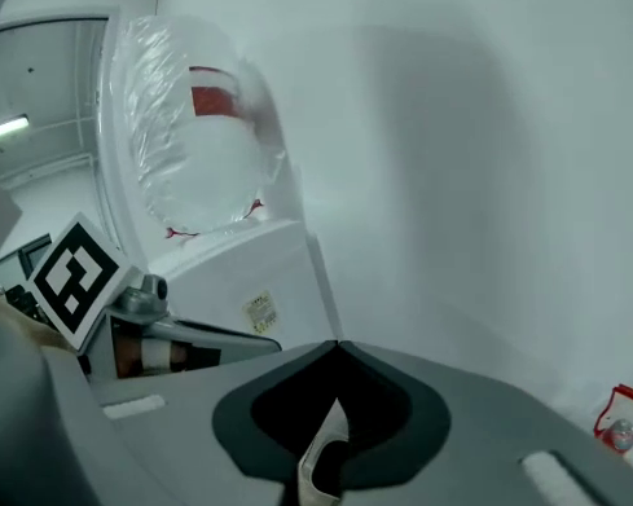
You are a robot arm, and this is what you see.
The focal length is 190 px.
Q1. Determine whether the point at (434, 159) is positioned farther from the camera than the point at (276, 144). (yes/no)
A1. no

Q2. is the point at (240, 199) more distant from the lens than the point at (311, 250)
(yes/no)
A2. no

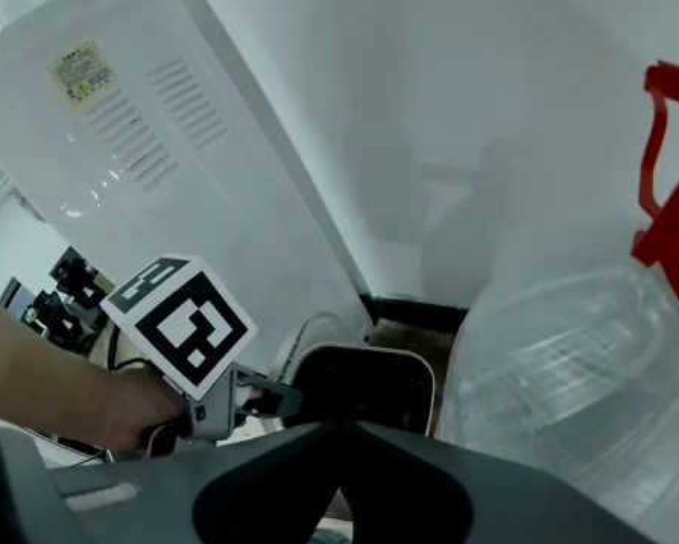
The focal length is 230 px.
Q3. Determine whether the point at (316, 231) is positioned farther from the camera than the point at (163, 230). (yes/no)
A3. yes

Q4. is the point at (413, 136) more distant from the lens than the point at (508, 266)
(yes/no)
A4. no

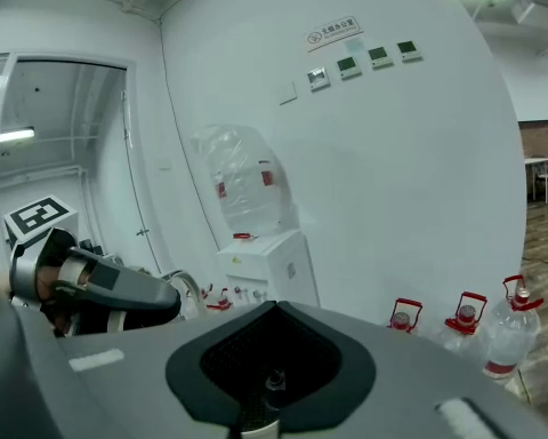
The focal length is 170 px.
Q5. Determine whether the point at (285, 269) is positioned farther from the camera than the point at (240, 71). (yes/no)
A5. no

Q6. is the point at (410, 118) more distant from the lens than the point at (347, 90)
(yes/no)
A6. no

